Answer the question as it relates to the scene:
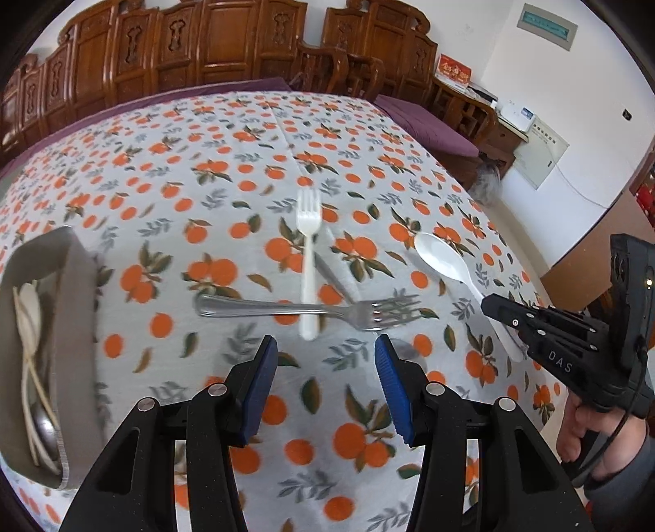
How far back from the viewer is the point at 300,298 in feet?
0.670

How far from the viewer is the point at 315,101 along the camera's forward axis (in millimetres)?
487

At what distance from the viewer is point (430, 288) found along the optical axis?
0.241 m

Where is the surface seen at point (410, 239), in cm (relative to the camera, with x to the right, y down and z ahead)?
(9.5, -4.4, 27.4)

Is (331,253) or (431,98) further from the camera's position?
(431,98)

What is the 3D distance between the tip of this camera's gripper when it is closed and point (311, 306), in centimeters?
7.2

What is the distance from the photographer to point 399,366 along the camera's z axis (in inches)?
3.74

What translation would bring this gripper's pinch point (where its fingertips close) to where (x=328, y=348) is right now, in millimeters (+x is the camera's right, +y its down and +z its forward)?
(1, 18, 55)

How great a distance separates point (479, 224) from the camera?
1.121 feet

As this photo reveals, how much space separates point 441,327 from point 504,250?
0.717 ft

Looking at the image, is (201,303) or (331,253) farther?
(331,253)

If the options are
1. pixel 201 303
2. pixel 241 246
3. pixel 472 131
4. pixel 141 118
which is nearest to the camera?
pixel 201 303

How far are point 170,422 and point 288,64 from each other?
4.356ft

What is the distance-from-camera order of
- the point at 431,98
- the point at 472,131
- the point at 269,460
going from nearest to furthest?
the point at 269,460 < the point at 472,131 < the point at 431,98

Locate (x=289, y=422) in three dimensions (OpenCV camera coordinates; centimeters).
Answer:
(-2.6, 9.8, 14.9)

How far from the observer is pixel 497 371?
0.204 meters

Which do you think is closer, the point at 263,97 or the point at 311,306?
the point at 311,306

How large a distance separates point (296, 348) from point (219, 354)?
0.188ft

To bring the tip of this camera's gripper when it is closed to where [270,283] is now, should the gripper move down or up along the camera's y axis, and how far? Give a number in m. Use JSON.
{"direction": "up", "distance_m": 0.031}

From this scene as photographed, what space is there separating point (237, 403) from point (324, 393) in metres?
0.105

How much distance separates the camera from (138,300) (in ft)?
0.548

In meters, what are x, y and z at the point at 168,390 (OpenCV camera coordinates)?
(-0.112, 0.079, 0.139)

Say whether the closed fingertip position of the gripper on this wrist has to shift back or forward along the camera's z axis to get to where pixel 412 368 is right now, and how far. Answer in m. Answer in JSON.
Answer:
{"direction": "back", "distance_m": 0.038}

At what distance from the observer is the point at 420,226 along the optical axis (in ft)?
0.963

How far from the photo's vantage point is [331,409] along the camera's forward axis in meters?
0.160

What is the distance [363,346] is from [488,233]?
297 millimetres

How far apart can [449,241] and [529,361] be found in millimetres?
189
